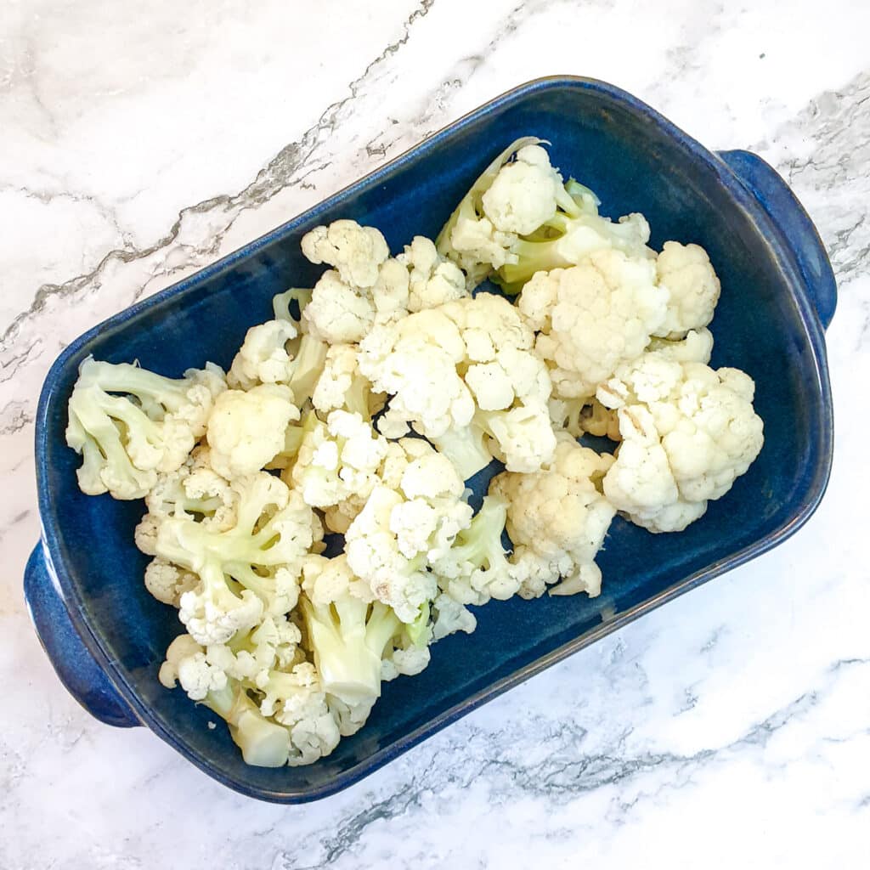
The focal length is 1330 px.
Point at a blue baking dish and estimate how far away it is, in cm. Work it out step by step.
Location: (511, 630)
Edge pixels: (48, 649), (810, 223)
Apparent span = √((810 − 48)² + (649 − 223)²) = 873 px
Real span ≈ 31.2 cm
Distance from the camera = focal length × real span / apparent span = 1330 × 31.2 / 873 = 47.5 cm
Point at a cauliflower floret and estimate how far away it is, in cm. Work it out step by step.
Location: (532, 223)
Edge pixels: (446, 223), (648, 224)
Apparent span = √((648 − 446)² + (224 − 223)²) = 202 px
Real span ≈ 7.2 cm
Distance from the camera = focal length × real span / apparent span = 1330 × 7.2 / 202 = 47.4 cm
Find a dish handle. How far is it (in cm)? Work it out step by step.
Location: (70, 648)
Edge pixels: (28, 559), (116, 726)
Apparent span = √((116 − 28)² + (726 − 559)²) = 189 px
Real span ≈ 6.6 cm
Distance from the camera = focal length × real span / apparent span = 1330 × 6.6 / 189 = 46.4 cm
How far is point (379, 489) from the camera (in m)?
0.461
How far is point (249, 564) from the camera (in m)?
0.470
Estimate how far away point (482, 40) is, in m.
0.518
